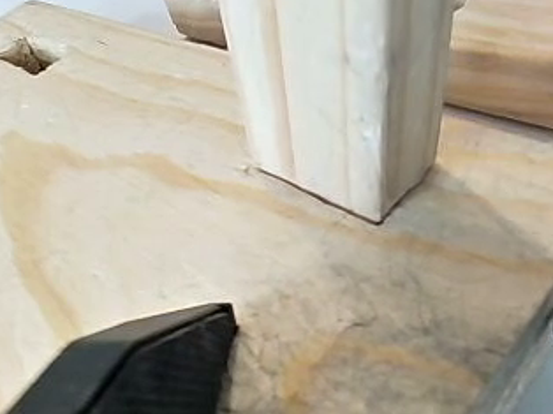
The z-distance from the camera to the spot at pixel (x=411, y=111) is 4.0 inches.
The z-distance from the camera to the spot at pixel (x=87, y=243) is 5.1 inches.
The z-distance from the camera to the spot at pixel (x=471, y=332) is 3.4 inches.
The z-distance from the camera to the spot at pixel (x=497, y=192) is 4.1 inches.
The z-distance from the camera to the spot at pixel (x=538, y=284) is 3.4 inches.
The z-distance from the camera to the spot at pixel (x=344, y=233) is 4.3 inches.
